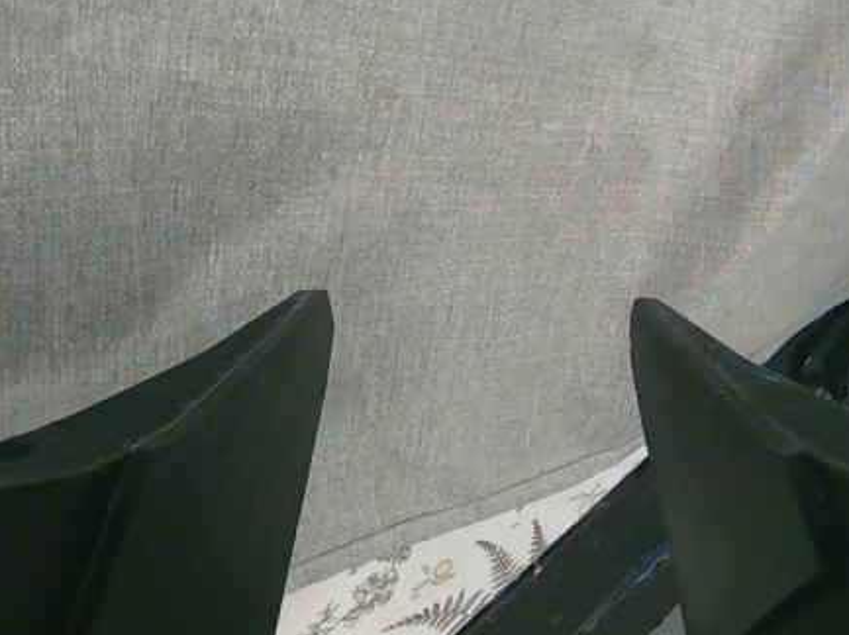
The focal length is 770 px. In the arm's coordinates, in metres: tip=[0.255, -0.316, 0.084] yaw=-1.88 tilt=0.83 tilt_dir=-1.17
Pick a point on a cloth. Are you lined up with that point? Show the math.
Cloth: at (424, 36)
Where the gripper would land if lowered vertically: (321, 218)
Gap right in the image ≈ 0.032 m
Gap up in the image ≈ 0.043 m
Image right, in the arm's axes = (cos(yaw), sin(yaw)) = (cos(-1.88), sin(-1.88)) = (-0.304, -0.953)
Image up, in the arm's axes = (-sin(yaw), cos(yaw)) = (0.953, -0.304)
Move = gap right × image right + gap up × image up = 0.032 × (-0.304, -0.953) + 0.043 × (0.953, -0.304) = (0.031, -0.044) m
Target = tip + move = (0.255, -0.316) + (0.031, -0.044) = (0.286, -0.360) m
Distance to move = √(0.031² + (-0.044)²) = 0.054 m
Lined up (within 0.02 m)? 0.054 ≥ 0.02, so no
